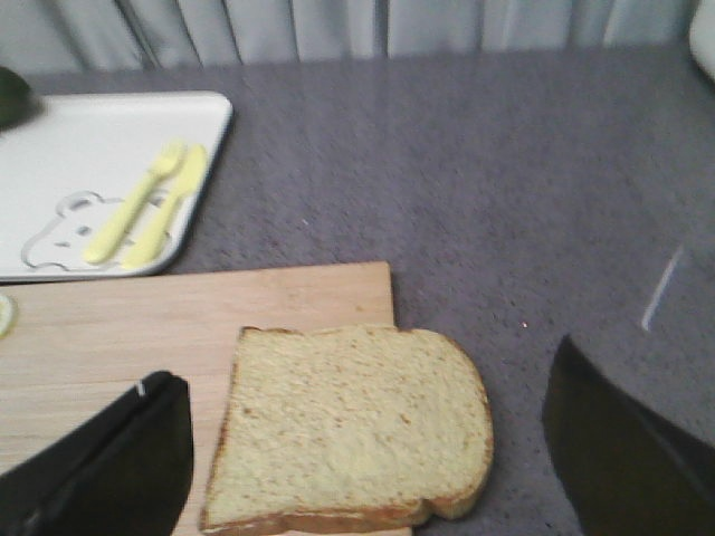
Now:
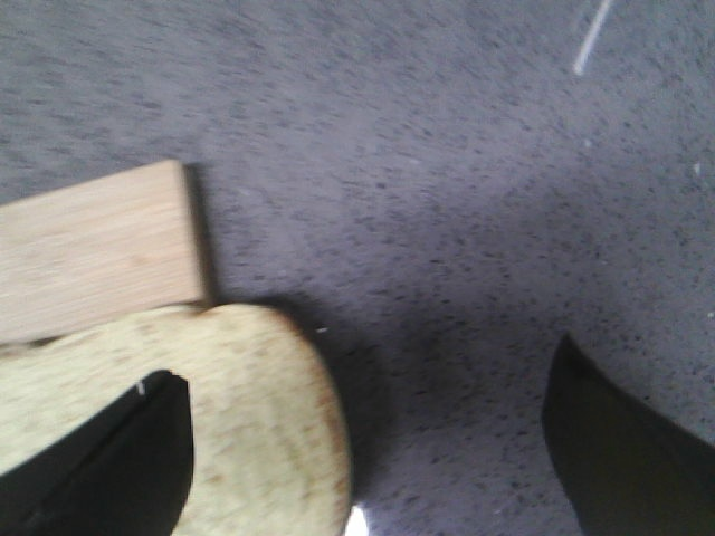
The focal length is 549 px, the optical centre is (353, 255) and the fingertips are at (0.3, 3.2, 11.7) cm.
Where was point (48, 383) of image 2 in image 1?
[307, 350]
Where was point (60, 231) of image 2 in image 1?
[312, 286]
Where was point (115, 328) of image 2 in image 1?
[351, 329]
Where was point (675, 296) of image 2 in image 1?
out of view
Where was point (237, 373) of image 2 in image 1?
[425, 366]
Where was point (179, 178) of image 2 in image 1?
[387, 271]
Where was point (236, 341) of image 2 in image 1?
[426, 349]
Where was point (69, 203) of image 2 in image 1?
[320, 273]
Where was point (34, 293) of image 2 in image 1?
[292, 313]
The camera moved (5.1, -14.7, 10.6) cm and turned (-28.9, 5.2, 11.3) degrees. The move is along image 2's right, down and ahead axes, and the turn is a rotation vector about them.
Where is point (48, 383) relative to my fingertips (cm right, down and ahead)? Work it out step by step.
Match in image 1: (307, 350)
Lens distortion: small
Corrected for the turn = (307, 350) rotated by (28.9, -5.2, -11.3) degrees = (245, 79)
Shift in y = 79 - 383 = -304 px
Pixels from centre = 79 - 255 = -176 px
Depth = (focal length * move down - pixels from centre * move ahead) / shift = (549 * (-14.7) - (-176) * 10.6) / (-304) = (-8070.3 - (-1865.6)) / (-304) = -6204.7 / (-304) = 20.4 cm
Right of the camera = (x - centre x) * depth / focal length = (48 - 353) * 20.4 / 549 = -11.3 cm
Down from the camera = (y - centre y) * depth / focal length = (383 - 255) * 20.4 / 549 = 4.8 cm
Offset = (right, down, depth) - fingertips = (-11.3, 4.8, 20.4) - (0.3, 3.2, 11.7) = (-11.6, 1.6, 8.7) cm
Between the fingers? no
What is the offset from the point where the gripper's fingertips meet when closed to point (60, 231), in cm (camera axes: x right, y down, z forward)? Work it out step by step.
Match in image 1: (312, 286)
Lens distortion: small
Corrected for the turn = (312, 286) rotated by (28.9, -5.2, -11.3) degrees = (232, 6)
Shift in y = 6 - 231 = -225 px
Pixels from centre = 6 - 255 = -249 px
Depth = (focal length * move down - pixels from centre * move ahead) / shift = (549 * (-14.7) - (-249) * 10.6) / (-225) = (-8070.3 - (-2639.4)) / (-225) = -5430.9 / (-225) = 24.1 cm
Right of the camera ~ -12.7 cm
Down from the camera ~ -1.0 cm
Offset = (right, down, depth) - fingertips = (-12.7, -1.0, 24.1) - (0.3, 3.2, 11.7) = (-13.0, -4.2, 12.4) cm
Between the fingers? no
